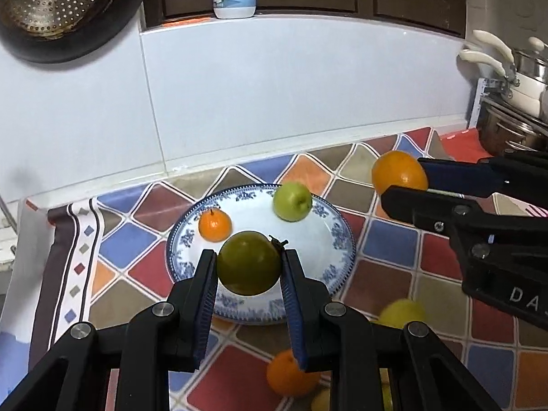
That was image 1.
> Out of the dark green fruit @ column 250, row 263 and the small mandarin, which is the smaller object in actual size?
dark green fruit
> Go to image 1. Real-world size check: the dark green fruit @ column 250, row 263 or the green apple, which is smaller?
dark green fruit
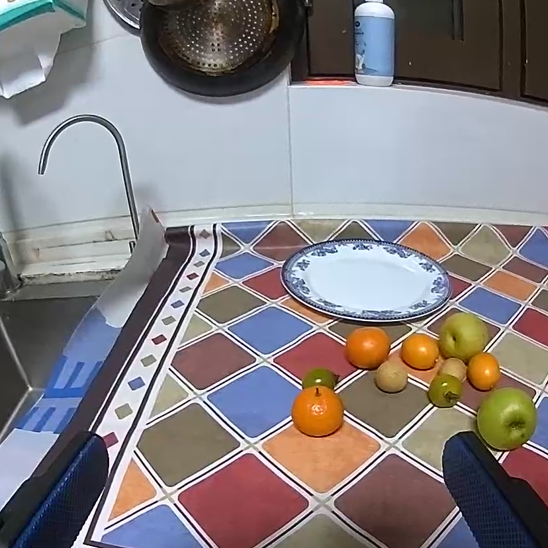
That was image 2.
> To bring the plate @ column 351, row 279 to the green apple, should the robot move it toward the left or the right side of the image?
right
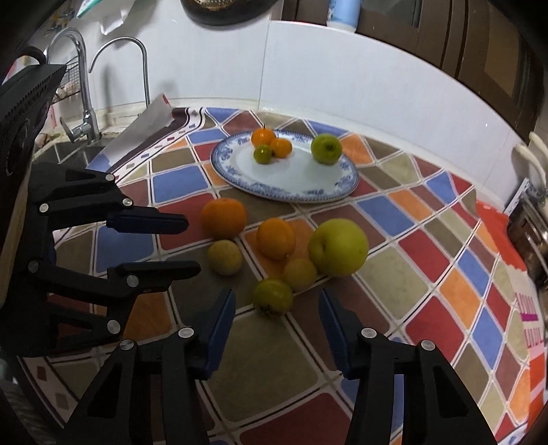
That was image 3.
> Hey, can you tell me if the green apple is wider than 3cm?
yes
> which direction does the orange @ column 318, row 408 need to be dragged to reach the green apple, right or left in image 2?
right
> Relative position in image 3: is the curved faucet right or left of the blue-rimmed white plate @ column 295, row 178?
left
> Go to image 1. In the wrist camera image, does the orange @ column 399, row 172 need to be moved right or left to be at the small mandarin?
left
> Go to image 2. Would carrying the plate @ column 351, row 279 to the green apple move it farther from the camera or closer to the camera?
closer
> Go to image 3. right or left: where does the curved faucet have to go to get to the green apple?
right
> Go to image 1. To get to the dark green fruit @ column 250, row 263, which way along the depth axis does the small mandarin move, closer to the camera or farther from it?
closer
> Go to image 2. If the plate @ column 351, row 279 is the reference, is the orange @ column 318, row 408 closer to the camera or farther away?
closer
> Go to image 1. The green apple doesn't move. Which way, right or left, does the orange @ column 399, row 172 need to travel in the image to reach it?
left
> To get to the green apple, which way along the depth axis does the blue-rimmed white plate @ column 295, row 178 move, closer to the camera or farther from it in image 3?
closer
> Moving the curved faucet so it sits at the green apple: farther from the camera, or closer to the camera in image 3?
closer
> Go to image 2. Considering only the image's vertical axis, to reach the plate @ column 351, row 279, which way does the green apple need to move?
up
